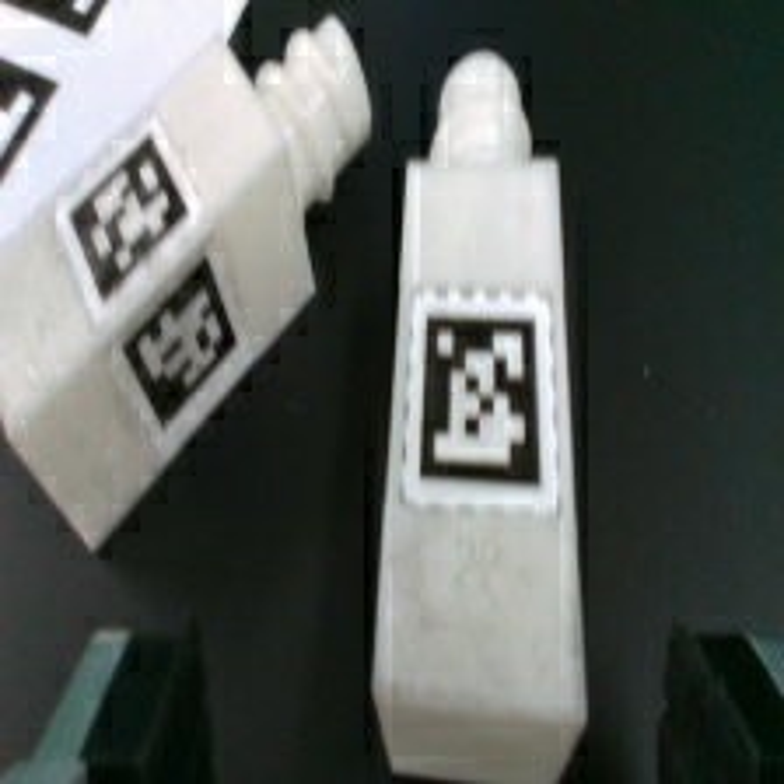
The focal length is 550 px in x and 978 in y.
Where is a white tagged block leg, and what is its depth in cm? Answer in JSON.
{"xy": [481, 677], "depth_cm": 7.7}
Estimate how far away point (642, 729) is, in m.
0.11
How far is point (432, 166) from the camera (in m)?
0.11
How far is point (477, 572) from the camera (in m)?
0.08
